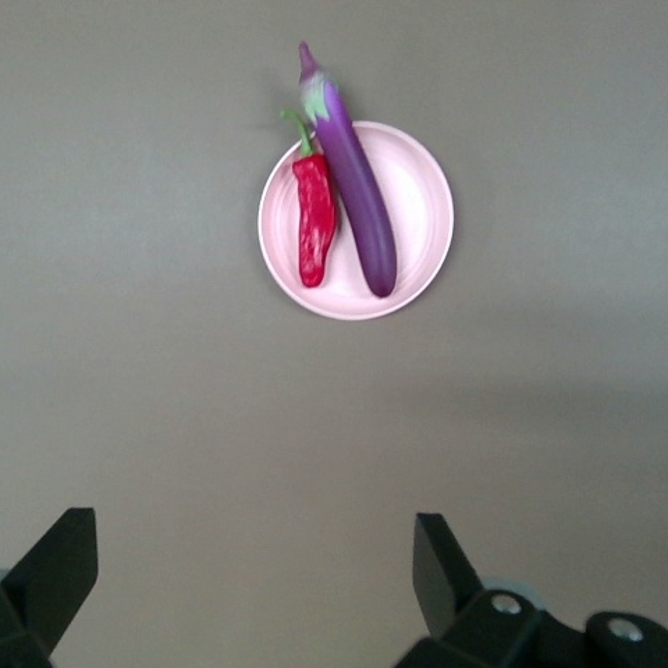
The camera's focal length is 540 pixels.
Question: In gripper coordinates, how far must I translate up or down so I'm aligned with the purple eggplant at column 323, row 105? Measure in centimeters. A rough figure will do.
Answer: Up: 25 cm

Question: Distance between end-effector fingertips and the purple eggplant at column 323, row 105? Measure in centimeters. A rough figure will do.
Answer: 44 cm

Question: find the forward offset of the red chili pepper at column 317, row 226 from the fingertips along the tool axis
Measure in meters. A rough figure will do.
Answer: 0.39 m

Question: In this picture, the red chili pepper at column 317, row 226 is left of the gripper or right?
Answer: Right

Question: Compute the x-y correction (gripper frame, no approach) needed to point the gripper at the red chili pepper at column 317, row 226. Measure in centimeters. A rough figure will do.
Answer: Right: 4 cm, then up: 14 cm

